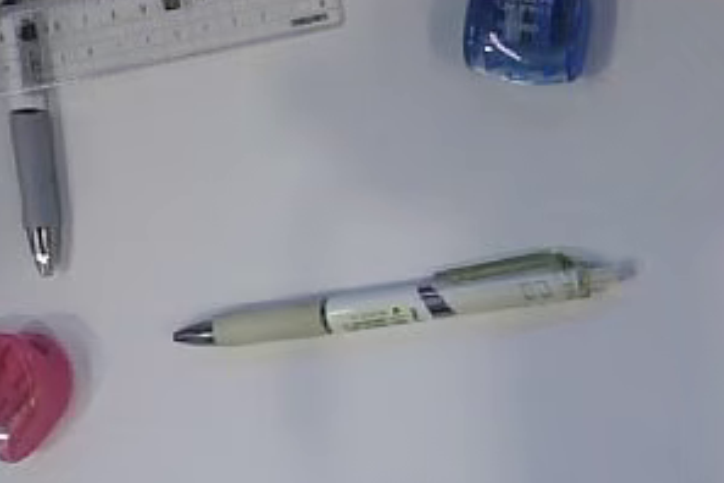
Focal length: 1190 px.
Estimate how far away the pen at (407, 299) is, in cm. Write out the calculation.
Real size ≈ 14.8 cm
Endpoints: (176, 338), (626, 263)
Apparent size = √((626 - 176)² + (338 - 263)²) = 456 px
Depth = focal length · real size / apparent size = 1190 · 14.8 / 456 = 38.6 cm
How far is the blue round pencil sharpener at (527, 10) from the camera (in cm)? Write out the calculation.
Real size ≈ 3.6 cm
Endpoints: (469, 10), (588, 10)
Apparent size = 588 - 469 = 119 px
Depth = focal length · real size / apparent size = 1190 · 3.6 / 119 = 36.0 cm
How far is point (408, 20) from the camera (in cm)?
38.3
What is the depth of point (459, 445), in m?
0.378
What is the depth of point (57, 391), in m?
0.402
